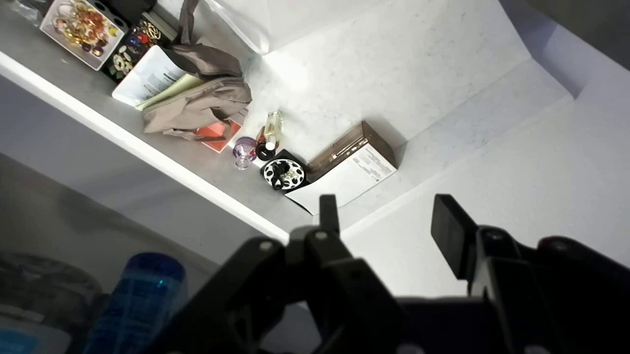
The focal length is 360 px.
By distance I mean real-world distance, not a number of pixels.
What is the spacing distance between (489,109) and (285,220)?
54.6cm

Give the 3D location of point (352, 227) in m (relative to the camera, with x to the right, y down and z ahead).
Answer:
(0.091, 0.131, 0.950)

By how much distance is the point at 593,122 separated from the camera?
70.0 centimetres

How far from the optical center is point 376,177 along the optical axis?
35.73 inches

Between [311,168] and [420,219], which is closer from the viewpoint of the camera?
[420,219]

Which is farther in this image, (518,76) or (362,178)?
(362,178)

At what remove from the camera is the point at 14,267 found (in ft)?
0.899

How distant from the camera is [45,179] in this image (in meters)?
0.241

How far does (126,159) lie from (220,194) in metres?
0.538

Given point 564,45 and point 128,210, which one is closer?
point 128,210

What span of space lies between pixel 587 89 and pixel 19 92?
0.889 metres

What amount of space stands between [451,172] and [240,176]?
50.7cm

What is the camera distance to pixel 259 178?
3.060 ft

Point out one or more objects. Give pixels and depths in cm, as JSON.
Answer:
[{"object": "dark-blue cap", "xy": [155, 265], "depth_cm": 29.4}]

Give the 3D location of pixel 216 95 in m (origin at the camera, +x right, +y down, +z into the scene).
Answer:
(-0.183, -0.149, 0.649)

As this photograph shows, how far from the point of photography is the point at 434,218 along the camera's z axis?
0.166m

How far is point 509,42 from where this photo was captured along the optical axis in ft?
2.351

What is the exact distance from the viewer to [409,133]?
0.874 metres
